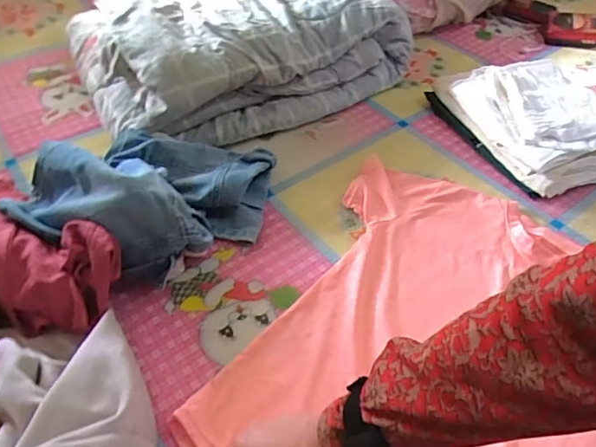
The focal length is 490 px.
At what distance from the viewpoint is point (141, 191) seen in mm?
629

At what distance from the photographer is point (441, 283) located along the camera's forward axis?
2.140 ft

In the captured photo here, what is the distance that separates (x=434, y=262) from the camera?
2.224 ft

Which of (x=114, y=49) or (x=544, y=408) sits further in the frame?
(x=114, y=49)

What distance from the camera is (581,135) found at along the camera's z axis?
0.761 m

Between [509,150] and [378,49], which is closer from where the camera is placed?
[509,150]

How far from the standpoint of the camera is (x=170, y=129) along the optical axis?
32.92 inches

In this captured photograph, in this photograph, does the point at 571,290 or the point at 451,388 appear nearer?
the point at 571,290

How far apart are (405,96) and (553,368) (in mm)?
790

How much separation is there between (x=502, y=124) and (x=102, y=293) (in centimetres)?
66.5

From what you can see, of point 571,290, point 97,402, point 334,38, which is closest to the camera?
point 571,290

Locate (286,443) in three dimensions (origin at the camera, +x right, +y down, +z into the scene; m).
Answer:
(-0.010, 0.193, 0.429)

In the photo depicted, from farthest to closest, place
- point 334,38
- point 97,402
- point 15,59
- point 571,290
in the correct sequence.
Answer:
point 15,59 > point 334,38 > point 97,402 > point 571,290

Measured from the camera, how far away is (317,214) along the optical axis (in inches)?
29.99

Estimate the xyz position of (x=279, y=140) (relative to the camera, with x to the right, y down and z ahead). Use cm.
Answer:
(-3.3, -14.9, 88.1)

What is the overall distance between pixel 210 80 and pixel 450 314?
527 millimetres

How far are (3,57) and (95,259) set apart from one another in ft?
2.515

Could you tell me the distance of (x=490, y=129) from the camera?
0.817 meters

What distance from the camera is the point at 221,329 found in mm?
631

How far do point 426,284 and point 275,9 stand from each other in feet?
1.905

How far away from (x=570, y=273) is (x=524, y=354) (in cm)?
5.8

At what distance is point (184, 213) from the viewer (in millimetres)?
646

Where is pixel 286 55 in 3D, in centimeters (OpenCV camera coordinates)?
(-2.0, -29.6, 86.3)
